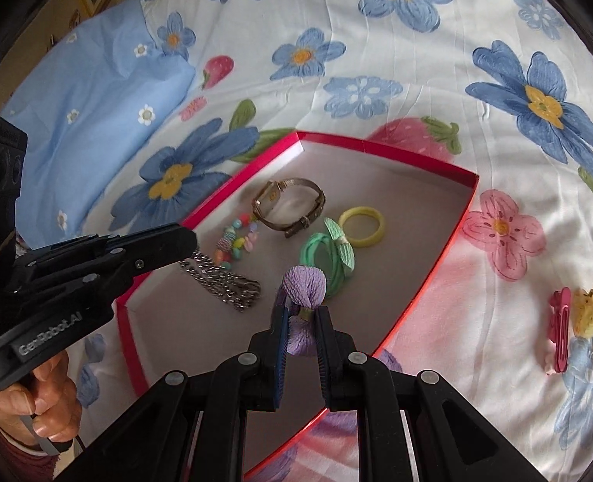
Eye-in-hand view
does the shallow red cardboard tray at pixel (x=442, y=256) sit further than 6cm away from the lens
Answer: Yes.
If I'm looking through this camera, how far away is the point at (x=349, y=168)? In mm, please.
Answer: 224mm.
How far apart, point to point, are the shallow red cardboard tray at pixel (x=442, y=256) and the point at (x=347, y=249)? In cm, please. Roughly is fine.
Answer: 6cm.
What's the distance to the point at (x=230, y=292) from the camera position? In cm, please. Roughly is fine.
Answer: 18cm.
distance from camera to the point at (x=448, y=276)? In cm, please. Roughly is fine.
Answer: 13cm.
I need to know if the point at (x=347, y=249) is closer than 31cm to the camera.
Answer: Yes.
